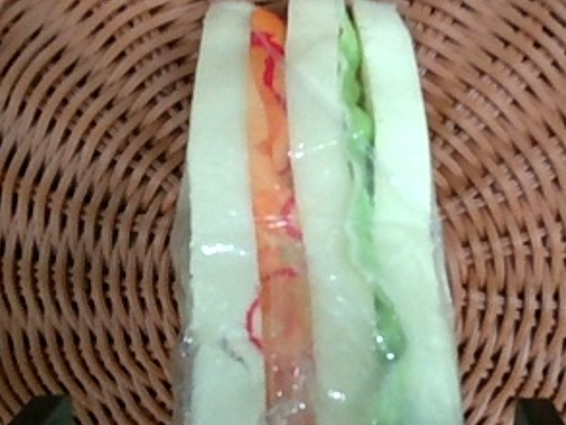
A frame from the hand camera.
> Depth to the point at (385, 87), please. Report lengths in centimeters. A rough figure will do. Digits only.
16
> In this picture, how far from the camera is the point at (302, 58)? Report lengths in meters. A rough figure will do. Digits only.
0.16
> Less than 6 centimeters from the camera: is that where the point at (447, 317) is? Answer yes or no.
no
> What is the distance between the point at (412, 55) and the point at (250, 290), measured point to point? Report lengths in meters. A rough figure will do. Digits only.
0.07
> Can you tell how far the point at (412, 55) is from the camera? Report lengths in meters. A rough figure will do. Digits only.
0.16
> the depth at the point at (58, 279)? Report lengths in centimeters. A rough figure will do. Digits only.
22
